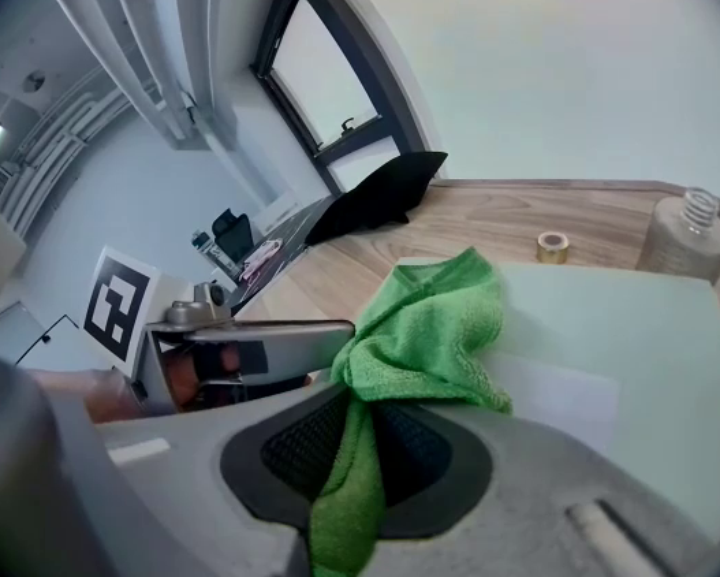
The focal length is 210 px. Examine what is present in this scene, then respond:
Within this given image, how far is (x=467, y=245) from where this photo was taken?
9.27 inches

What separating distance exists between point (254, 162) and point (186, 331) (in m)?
2.092

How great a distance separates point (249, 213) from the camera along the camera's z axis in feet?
6.195

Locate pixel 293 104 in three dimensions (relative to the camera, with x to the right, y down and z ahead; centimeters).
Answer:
(-45.8, -123.4, 108.2)

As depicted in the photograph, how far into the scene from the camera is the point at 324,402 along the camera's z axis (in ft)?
0.263

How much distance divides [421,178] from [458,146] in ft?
1.802

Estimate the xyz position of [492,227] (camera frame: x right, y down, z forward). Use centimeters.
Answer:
(16.9, -7.8, 23.1)

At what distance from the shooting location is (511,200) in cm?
24.4

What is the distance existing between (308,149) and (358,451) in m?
1.672

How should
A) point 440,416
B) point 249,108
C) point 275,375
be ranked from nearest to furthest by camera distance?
point 440,416
point 275,375
point 249,108

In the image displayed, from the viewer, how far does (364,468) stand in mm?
83

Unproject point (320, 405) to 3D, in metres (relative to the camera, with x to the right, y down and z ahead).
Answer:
(-0.016, 0.048, 0.077)

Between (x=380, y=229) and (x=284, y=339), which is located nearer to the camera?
(x=284, y=339)

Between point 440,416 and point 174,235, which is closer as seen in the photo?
point 440,416

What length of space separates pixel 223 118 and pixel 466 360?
2.303m

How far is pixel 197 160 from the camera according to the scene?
1.529 meters

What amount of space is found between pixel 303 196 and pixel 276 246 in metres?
0.829

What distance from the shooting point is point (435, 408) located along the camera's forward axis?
0.075 meters

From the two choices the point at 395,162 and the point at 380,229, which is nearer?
the point at 395,162

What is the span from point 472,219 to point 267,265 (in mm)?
642

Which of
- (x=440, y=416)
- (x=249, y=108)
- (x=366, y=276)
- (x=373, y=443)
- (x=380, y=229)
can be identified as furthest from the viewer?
(x=249, y=108)

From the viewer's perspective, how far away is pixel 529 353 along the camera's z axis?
3.15 inches

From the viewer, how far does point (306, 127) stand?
1204 millimetres
